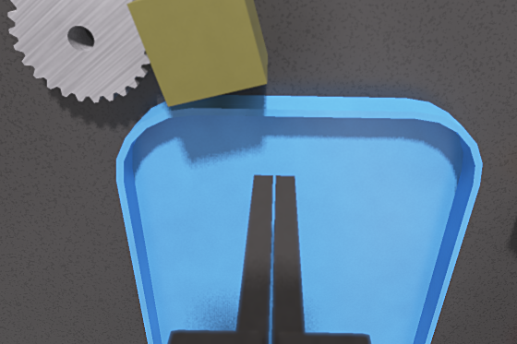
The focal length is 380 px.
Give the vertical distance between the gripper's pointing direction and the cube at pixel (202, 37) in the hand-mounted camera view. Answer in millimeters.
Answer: Up by 49 mm.
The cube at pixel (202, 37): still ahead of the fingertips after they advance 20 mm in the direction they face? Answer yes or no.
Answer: No.
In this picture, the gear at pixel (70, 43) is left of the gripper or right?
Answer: Left.
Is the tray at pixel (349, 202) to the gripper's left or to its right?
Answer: Right.
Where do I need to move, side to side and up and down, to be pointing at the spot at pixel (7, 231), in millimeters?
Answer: Left by 127 mm, down by 50 mm.
